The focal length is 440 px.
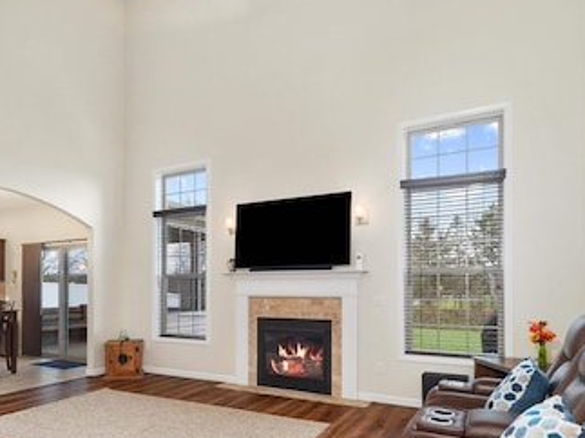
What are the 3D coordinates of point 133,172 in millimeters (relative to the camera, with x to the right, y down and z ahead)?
(-2497, -662, 6843)

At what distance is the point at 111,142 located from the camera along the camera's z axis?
6769mm

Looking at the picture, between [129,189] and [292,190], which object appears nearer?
[292,190]

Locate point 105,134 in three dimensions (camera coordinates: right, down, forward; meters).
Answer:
(-2.83, -1.21, 6.70)

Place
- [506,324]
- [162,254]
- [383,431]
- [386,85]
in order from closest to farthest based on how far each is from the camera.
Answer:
[383,431]
[506,324]
[386,85]
[162,254]

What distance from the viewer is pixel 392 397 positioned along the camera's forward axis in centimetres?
476

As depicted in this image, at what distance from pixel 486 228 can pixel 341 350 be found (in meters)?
1.96

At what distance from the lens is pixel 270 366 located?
5.37 meters

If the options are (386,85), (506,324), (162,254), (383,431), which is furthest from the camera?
(162,254)

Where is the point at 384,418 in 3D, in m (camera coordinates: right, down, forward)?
(0.87, 1.95, 4.14)

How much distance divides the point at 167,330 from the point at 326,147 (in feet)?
11.1

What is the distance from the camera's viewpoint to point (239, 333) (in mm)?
5542

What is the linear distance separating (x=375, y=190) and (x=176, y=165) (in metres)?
2.92

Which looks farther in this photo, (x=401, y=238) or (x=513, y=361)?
(x=401, y=238)

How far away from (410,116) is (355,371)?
2.86 meters

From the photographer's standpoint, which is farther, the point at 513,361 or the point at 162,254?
the point at 162,254

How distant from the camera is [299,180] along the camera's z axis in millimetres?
5635

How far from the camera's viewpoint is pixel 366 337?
498 centimetres

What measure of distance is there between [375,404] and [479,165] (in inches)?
107

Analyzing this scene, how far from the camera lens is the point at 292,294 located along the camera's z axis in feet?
17.5

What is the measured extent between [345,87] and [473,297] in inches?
109

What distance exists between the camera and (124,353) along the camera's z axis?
585 centimetres

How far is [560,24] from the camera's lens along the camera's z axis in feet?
16.0
